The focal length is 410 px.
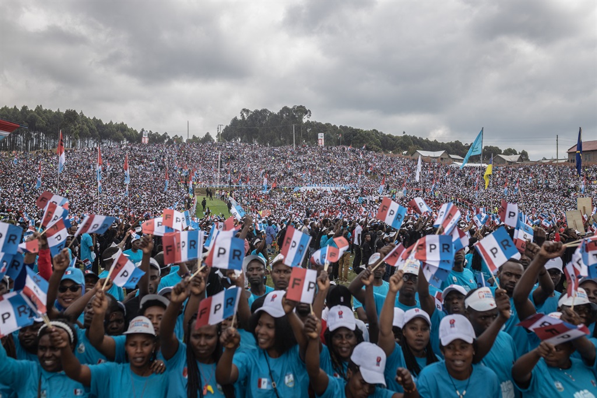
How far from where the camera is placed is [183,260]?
11.7 feet

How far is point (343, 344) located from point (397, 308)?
2.18ft

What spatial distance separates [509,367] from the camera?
327cm

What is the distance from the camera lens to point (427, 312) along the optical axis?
3904mm

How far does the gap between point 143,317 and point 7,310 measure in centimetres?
92

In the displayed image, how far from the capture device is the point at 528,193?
44.7 m

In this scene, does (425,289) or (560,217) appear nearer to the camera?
(425,289)

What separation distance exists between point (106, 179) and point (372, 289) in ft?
158

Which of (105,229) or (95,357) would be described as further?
(105,229)

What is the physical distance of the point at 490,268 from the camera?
12.3ft

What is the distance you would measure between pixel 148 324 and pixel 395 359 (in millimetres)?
1893

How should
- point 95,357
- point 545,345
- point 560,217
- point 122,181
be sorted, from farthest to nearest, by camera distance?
point 122,181 → point 560,217 → point 95,357 → point 545,345

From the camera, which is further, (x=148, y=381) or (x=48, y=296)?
(x=48, y=296)

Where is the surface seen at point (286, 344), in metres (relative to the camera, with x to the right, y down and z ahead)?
(-0.09, 1.15, 3.26)

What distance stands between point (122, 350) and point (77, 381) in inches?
18.3

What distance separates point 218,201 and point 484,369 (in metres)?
39.9

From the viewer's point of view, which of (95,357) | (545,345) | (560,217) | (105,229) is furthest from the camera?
(560,217)

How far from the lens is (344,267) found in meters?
11.7

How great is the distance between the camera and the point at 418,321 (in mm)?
3334

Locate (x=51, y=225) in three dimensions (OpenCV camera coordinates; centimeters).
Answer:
(-280, 30, 470)

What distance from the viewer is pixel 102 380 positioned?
3.00 meters

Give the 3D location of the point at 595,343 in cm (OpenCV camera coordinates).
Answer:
(236, 115, 329)

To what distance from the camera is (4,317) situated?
2.89m
